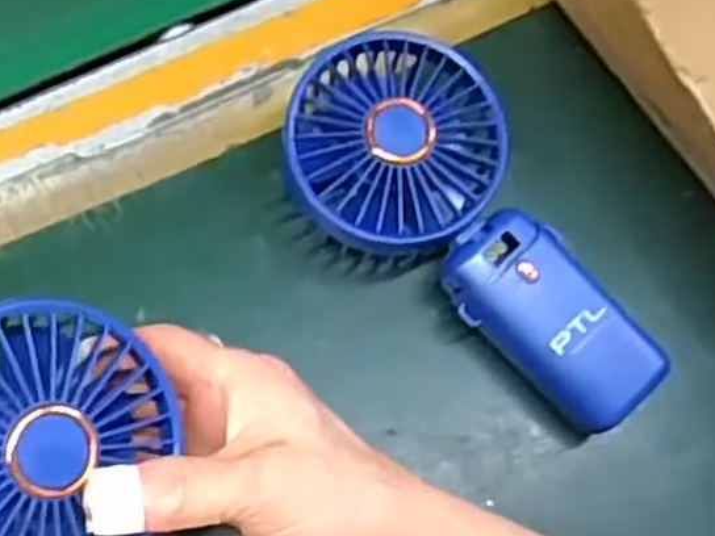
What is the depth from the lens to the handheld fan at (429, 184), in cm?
38.4
